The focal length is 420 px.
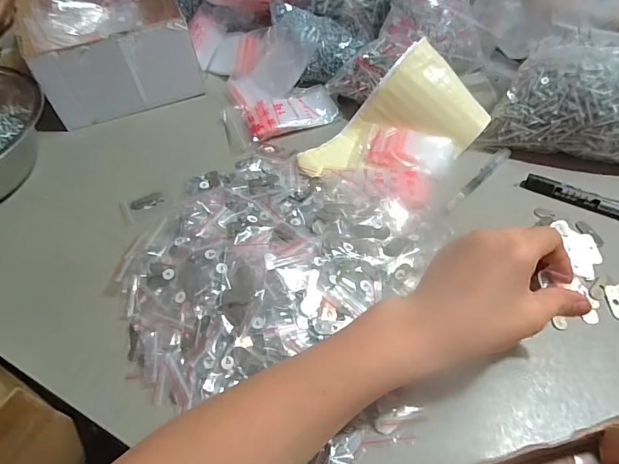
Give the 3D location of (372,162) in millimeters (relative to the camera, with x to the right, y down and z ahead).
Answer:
(73, -80, 481)

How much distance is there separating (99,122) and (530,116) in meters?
0.529

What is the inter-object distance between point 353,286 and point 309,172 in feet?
0.561

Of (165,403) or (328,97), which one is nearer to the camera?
(165,403)

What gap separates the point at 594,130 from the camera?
17.05 inches

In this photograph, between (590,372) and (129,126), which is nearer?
(590,372)

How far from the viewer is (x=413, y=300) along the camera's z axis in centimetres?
26.7

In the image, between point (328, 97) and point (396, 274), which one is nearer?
point (396, 274)

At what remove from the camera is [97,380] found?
34.2 centimetres

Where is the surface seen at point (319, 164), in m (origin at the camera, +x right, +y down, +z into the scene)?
(0.012, -0.076, 0.478)

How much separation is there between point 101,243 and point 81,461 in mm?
194

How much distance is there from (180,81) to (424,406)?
1.619ft

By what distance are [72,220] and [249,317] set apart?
0.228 m

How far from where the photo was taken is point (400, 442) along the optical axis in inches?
11.91

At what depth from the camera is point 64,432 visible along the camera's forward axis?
0.340 m

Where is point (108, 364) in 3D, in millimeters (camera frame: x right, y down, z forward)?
(-167, 111, 351)

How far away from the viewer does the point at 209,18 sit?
64.3 cm

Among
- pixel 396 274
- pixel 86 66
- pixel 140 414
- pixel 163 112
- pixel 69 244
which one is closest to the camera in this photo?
pixel 140 414

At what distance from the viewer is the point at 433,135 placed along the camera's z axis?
0.490 meters

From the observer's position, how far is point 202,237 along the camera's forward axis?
0.392 m

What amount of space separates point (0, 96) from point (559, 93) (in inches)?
24.97

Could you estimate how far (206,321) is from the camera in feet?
1.145

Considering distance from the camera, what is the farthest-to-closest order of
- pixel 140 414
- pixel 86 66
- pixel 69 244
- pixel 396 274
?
pixel 86 66, pixel 69 244, pixel 396 274, pixel 140 414
